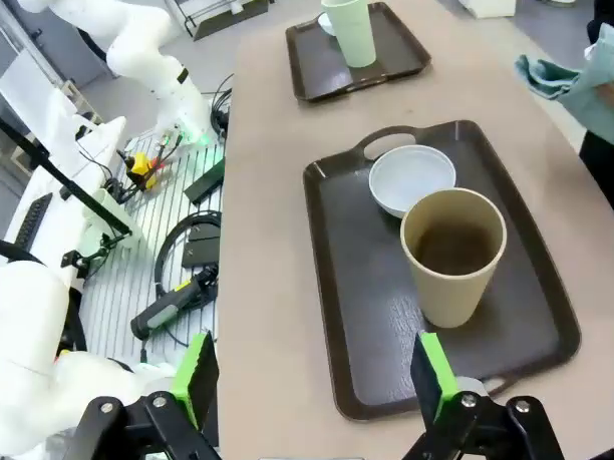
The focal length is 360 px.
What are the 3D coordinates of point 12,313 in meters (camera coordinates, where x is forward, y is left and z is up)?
(0.314, 0.342, -0.094)

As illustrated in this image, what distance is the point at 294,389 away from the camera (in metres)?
0.409

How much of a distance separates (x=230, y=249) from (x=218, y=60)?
2.918 metres

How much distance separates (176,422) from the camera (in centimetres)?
8.5

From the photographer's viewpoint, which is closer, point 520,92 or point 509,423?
point 509,423

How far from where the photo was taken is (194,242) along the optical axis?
781 mm

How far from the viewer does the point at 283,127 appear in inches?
26.98

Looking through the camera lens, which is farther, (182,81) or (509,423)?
(182,81)

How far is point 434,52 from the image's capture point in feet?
2.234

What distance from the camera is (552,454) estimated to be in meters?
0.062

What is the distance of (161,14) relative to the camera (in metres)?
0.800

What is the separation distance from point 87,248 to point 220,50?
111.29 inches

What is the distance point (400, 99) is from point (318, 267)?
36.7cm

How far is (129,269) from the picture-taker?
2.711ft

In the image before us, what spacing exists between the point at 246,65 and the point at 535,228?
2.622 feet

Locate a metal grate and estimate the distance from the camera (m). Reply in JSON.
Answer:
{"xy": [115, 299], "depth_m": 0.787}

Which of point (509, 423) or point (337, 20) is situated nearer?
point (509, 423)

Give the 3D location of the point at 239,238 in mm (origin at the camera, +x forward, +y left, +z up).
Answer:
(566, 107, -12)
